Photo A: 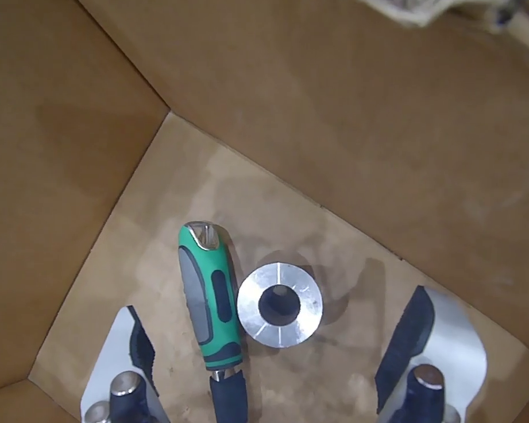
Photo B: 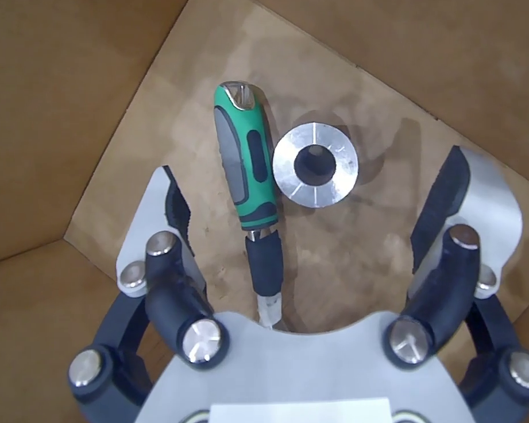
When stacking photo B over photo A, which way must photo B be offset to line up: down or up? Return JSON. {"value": "down"}
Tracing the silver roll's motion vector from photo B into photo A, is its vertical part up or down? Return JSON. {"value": "down"}
